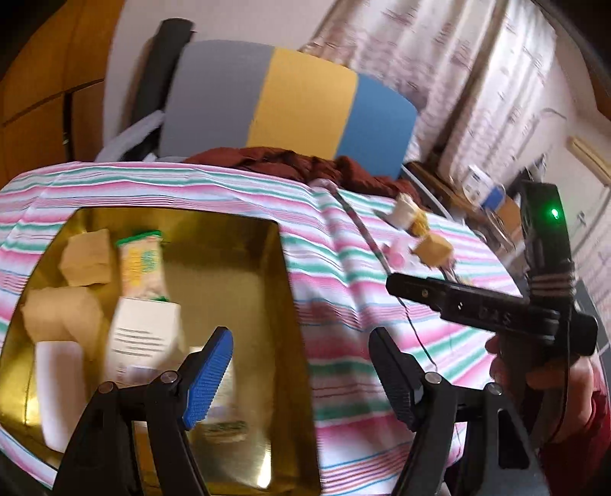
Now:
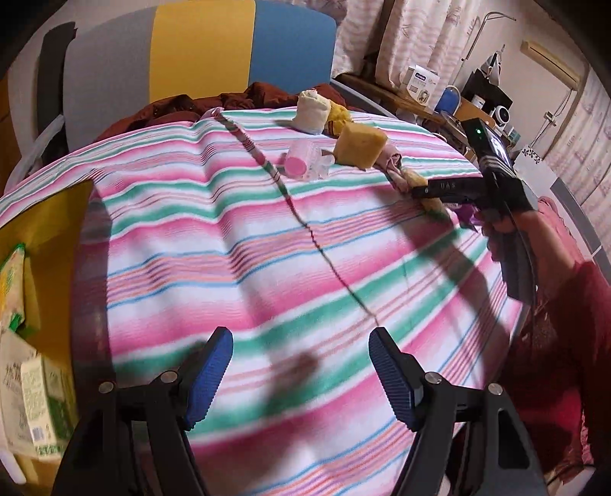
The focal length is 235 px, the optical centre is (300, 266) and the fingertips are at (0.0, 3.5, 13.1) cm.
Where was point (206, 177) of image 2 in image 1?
[335, 248]
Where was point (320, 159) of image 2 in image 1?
[409, 256]
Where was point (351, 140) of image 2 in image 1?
[430, 246]
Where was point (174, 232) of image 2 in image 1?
[326, 286]
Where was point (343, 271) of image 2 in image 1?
[421, 337]
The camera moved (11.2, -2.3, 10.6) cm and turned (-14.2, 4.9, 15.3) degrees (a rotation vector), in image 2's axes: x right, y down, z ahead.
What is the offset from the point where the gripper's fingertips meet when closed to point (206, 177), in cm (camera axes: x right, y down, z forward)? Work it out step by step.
Match in image 1: (335, 248)
Lens distortion: too large to triangulate
Depth by eye ~ 24.5 cm
Right of the camera ~ -10.9 cm
Down from the camera ~ -10.5 cm
Offset = (right, down, depth) - fingertips = (-10.9, -10.5, 24.5) - (0.0, 3.5, 13.1) = (-10.9, -14.0, 11.4) cm
Between the fingers? no
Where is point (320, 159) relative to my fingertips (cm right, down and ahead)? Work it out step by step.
Match in image 1: (409, 256)
Lens distortion: too large to triangulate
Depth by eye ~ 26.5 cm
Right of the camera ~ 2.4 cm
Down from the camera ~ -13.1 cm
Offset = (right, down, depth) - fingertips = (2.4, -13.1, 26.5) - (0.0, 3.5, 13.1) = (2.4, -16.6, 13.4) cm
Between the fingers? no
